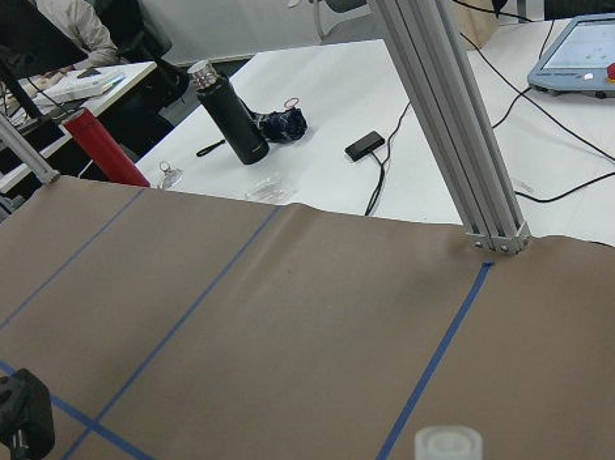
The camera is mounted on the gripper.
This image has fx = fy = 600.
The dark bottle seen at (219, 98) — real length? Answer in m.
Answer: 0.23 metres
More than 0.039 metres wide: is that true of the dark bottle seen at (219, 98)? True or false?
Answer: True
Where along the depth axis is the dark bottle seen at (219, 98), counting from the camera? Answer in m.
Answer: 1.22 metres
